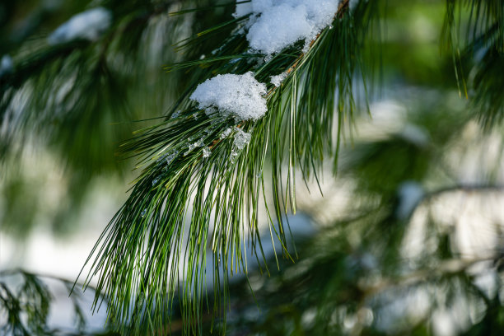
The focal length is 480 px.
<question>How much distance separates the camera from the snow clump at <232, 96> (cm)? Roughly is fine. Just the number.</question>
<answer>32</answer>
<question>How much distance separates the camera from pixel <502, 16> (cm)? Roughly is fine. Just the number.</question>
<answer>40</answer>
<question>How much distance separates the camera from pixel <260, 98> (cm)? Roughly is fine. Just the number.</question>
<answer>34</answer>
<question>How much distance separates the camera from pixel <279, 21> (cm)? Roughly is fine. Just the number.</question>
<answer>36</answer>
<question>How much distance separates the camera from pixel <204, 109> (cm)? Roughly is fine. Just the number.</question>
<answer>34</answer>
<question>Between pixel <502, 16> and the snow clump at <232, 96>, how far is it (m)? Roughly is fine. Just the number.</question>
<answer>0.25</answer>
